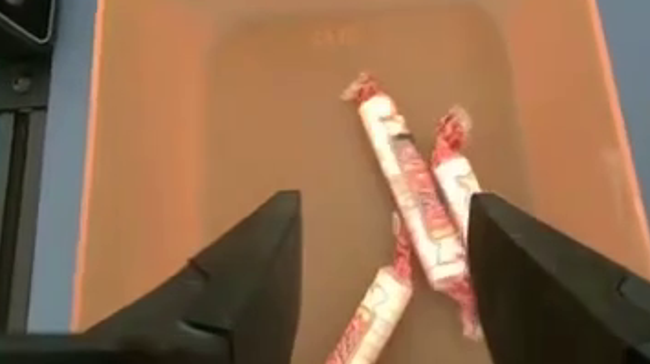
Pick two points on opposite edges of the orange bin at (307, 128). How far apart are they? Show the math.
Physical size ≈ 12.4 cm
Edge pixels: (86, 179), (609, 60)
Apparent size = sqrt((609 - 86)^2 + (179 - 60)^2) = 536 px
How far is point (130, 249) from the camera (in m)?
0.15
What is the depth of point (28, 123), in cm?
22.1
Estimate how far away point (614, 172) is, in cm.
13.2
